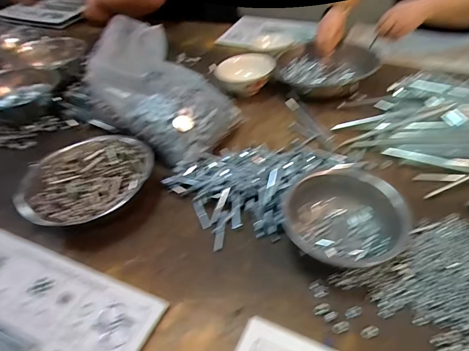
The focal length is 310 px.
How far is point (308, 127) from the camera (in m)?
0.705
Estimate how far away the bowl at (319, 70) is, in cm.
79.8
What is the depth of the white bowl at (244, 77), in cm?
81.2
